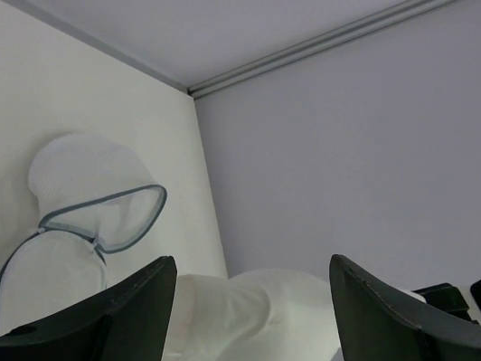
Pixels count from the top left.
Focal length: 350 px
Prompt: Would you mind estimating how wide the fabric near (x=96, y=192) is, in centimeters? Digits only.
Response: 19.7

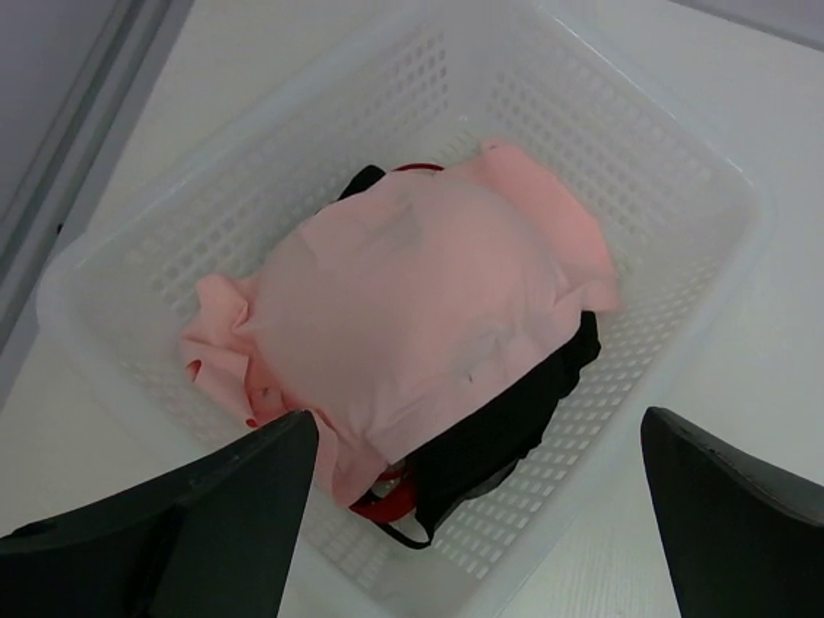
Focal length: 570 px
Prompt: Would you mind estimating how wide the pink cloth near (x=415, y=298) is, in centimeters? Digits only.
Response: 13.3

